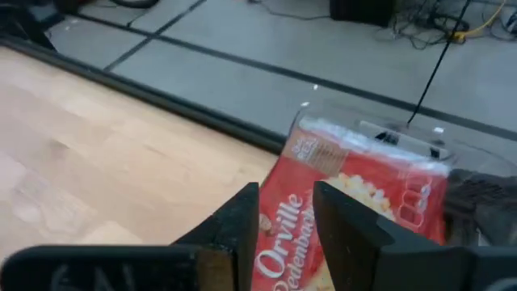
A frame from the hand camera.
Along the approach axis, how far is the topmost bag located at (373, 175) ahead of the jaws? It's 6.1 centimeters.
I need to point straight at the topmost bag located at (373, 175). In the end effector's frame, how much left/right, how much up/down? The in-plane displacement from the gripper axis to the topmost bag located at (373, 175) amounts to 6.5 centimeters to the right and 2.4 centimeters down.
